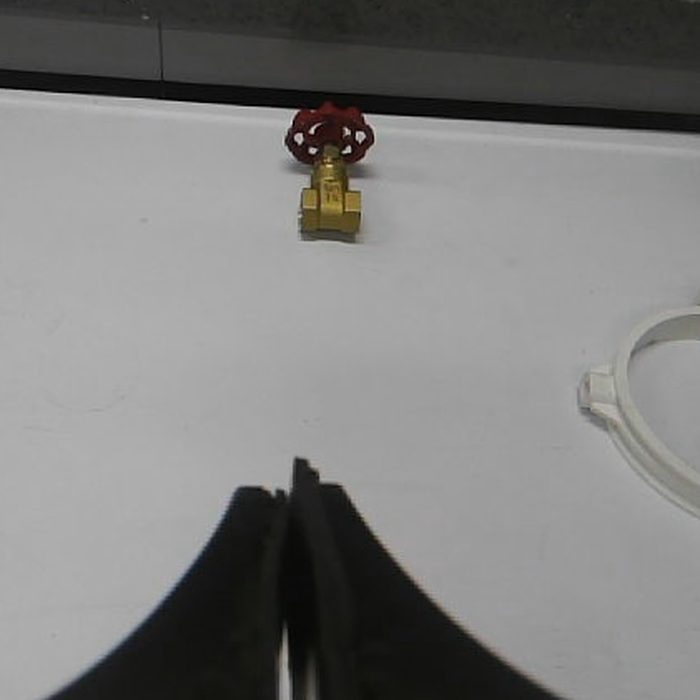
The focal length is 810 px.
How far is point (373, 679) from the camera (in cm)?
6.8
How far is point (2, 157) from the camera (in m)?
0.49
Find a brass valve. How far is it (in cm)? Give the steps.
Position in the image: (330, 138)
Opposite edges: (326, 229), (331, 103)
Size in the image = √((331 − 326)² + (229 − 103)²) = 126 px
True size ≈ 7.4 cm
Distance from the camera = focal length × true size / size in the image = 810 × 7.4 / 126 = 47.6 cm
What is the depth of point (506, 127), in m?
0.55
